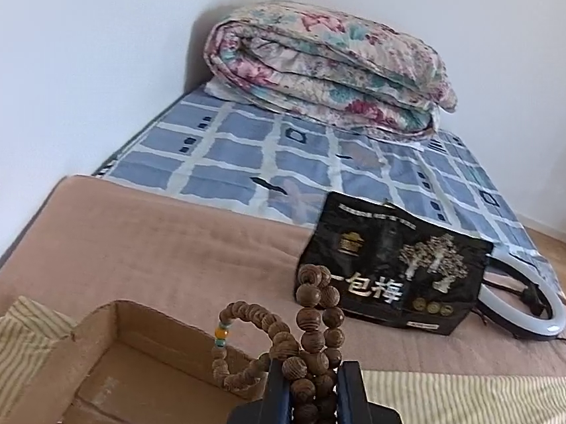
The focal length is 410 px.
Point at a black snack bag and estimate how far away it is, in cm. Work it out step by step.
Location: (400, 271)
Endpoints: (376, 322), (407, 212)
Apparent size = √((407 - 376)² + (322 - 212)²) = 114 px
Physical size ≈ 14.7 cm
Depth = focal length × physical size / apparent size = 410 × 14.7 / 114 = 52.9 cm
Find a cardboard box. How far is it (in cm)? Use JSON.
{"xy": [124, 396], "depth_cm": 33.5}
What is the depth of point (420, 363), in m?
0.498
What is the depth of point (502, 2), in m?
1.232
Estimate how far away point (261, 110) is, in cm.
108.7
